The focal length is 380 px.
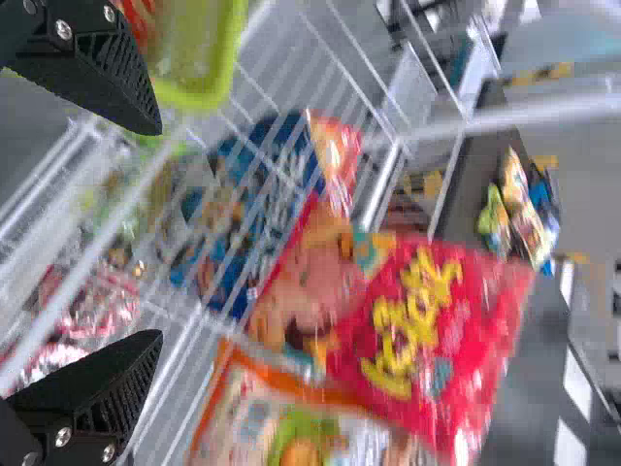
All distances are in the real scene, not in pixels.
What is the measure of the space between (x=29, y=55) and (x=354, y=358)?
0.280 meters

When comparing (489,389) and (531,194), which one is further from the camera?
(531,194)

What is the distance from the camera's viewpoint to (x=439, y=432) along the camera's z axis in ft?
0.924

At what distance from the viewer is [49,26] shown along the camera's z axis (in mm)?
95

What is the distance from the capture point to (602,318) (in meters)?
5.359

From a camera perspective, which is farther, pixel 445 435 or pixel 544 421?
pixel 544 421

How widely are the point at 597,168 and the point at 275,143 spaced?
176.8 cm

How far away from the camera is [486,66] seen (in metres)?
1.913

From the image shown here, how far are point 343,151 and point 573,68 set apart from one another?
6.374 feet

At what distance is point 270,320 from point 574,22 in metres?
2.435

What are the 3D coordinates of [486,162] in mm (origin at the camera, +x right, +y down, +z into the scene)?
(550, -219, 1220)

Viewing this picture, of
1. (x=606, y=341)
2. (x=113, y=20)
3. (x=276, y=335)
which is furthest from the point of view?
(x=606, y=341)

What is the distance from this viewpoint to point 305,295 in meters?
0.337

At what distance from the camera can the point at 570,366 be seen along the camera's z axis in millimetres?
5077

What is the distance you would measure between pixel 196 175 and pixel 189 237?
0.298 feet

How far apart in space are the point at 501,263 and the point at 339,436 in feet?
0.651

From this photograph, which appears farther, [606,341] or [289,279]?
[606,341]

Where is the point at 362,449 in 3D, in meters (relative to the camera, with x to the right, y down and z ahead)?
(0.035, 0.164, 0.283)

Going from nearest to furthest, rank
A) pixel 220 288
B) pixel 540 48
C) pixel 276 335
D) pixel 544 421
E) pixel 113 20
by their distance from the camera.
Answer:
1. pixel 113 20
2. pixel 276 335
3. pixel 220 288
4. pixel 540 48
5. pixel 544 421

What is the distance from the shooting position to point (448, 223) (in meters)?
1.063

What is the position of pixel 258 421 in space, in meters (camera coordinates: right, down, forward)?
(-0.044, 0.149, 0.296)

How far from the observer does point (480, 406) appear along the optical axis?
291mm

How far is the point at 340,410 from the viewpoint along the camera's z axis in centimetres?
31.2
